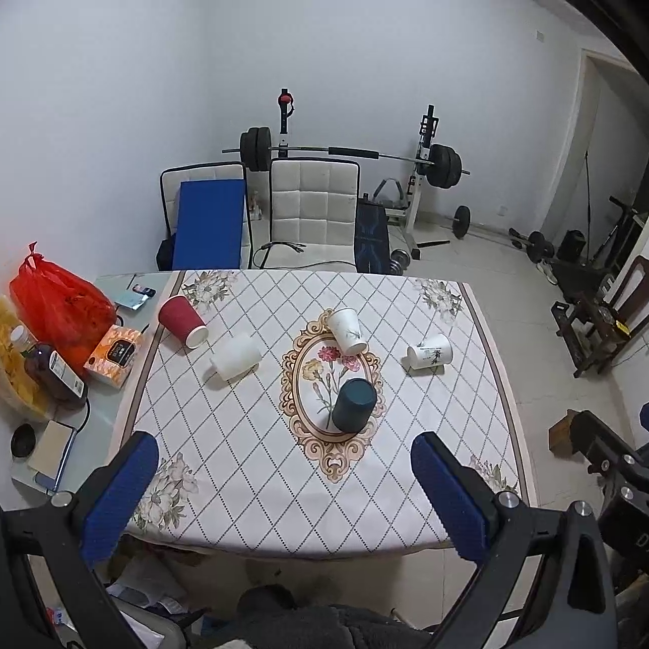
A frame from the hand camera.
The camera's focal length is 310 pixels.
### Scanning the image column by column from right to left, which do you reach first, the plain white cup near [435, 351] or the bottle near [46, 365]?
the plain white cup

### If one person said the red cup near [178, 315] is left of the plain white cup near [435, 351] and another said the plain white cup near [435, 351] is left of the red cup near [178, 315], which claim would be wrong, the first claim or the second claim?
the second claim

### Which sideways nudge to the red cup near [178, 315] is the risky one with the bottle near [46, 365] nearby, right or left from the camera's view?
left

